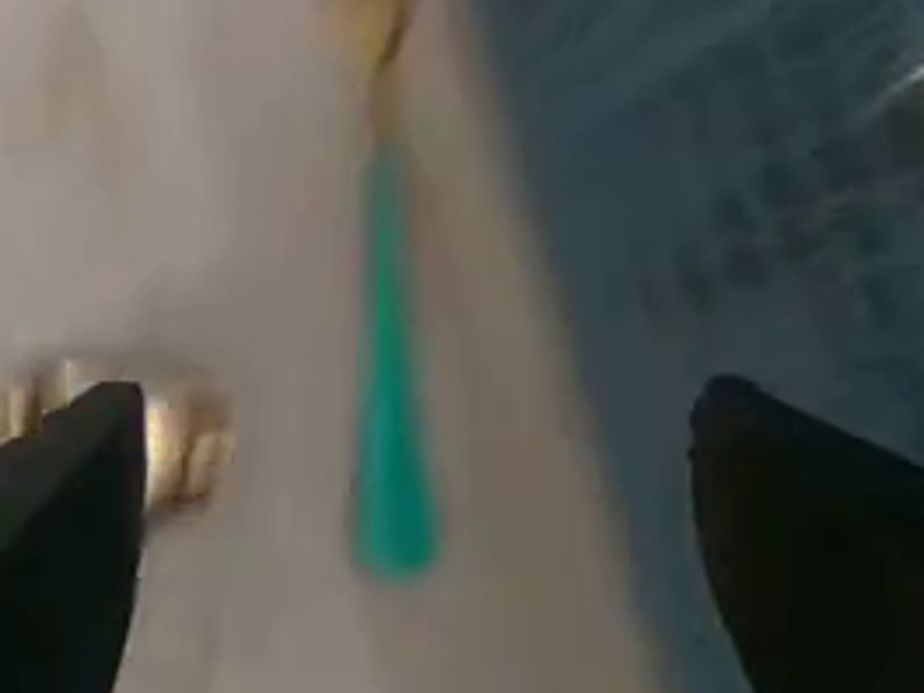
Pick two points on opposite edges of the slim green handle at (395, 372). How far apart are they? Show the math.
True span ≈ 9.9 cm
Edge pixels: (395, 148), (395, 575)
Span in the image = 575 − 148 = 427 px
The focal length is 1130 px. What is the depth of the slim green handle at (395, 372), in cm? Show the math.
Distance = focal length × true span ÷ span in the image = 1130 × 9.9 ÷ 427 = 26.2 cm
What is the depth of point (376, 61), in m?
0.279
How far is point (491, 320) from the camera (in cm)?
27.0
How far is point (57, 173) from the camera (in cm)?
24.7
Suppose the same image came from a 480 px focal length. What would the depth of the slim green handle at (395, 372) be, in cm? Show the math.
Distance = focal length × true span ÷ span in the image = 480 × 9.9 ÷ 427 = 11.1 cm
